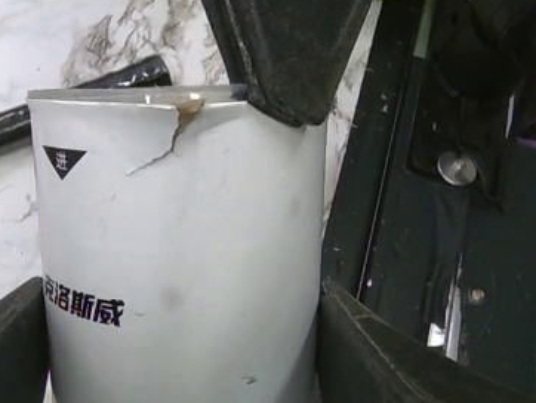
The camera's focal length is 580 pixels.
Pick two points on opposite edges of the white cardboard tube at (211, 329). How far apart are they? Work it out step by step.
True span ≈ 5.5 cm
Endpoints: (49, 329), (310, 329)
Span in pixels = 310 - 49 = 261 px
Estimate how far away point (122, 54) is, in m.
0.447
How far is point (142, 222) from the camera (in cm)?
10.3
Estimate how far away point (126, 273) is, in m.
0.106
